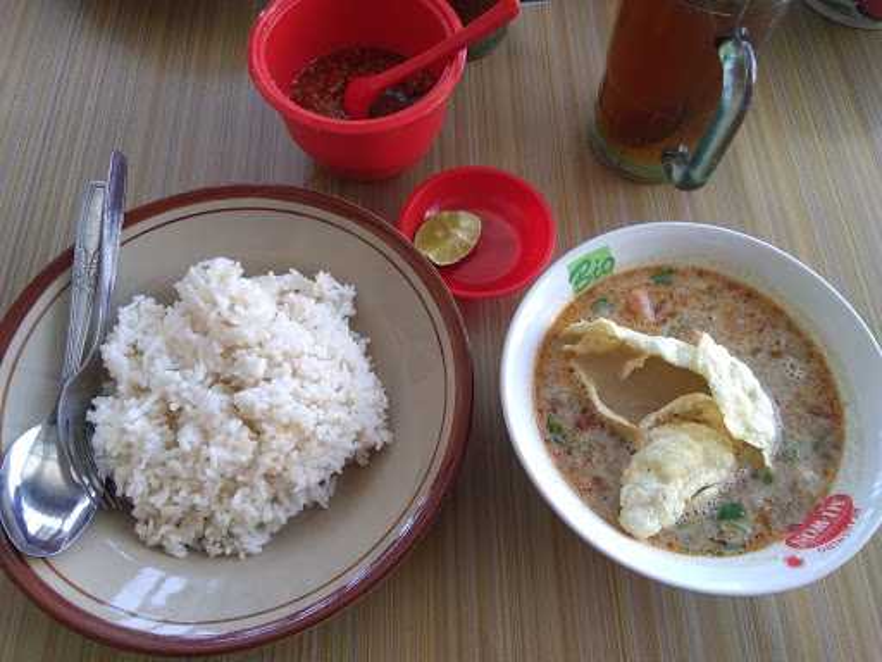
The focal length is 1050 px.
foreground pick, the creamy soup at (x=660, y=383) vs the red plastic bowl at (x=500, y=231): the creamy soup
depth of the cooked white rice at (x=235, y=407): 46.5 cm
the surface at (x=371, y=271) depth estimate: 49.3 cm
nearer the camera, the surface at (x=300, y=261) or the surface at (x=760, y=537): the surface at (x=760, y=537)
